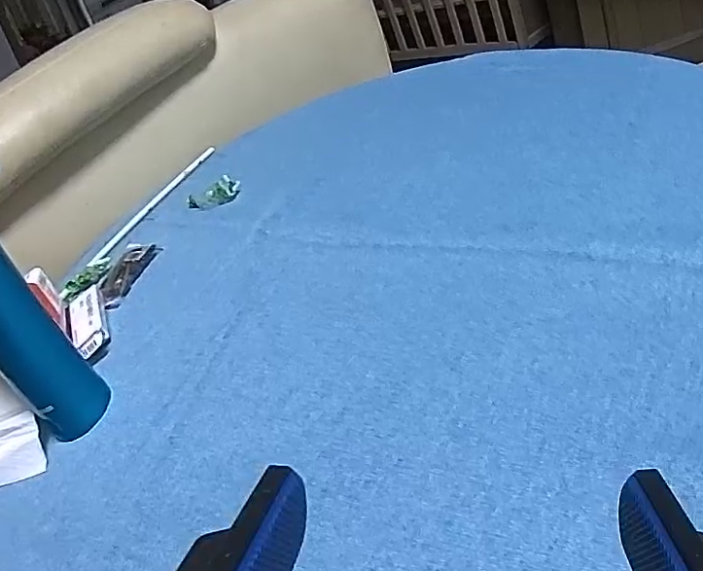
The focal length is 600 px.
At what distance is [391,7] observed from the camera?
7.573 ft

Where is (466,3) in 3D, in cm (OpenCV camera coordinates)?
(40.2, -109.1, 209.1)

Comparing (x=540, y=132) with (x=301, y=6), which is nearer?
(x=540, y=132)

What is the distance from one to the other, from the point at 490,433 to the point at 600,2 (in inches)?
75.09

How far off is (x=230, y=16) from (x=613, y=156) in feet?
2.318

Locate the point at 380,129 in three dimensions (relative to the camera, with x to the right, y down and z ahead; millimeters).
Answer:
(31, -182, 684)

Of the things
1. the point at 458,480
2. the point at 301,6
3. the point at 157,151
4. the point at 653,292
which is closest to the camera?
the point at 458,480

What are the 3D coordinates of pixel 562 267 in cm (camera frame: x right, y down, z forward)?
(14.0, -1.2, 38.2)

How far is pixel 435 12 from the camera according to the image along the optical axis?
2.199 meters

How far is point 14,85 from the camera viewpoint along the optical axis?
69.3cm

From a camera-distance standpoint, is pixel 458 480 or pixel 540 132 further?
pixel 540 132

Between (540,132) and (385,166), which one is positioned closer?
(540,132)

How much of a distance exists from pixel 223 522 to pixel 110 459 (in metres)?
0.135

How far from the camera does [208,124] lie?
0.883 m

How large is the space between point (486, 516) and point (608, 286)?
17.1cm

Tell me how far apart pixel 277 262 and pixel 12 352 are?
0.242m

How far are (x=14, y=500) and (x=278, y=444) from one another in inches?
10.10

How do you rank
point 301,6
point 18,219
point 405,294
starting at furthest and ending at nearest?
point 301,6
point 18,219
point 405,294

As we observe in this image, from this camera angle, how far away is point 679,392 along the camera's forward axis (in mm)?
270

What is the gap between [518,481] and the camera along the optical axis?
27.1 cm

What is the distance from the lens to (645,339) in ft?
1.004

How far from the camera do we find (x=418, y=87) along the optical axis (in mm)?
767

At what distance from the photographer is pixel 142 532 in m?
0.337
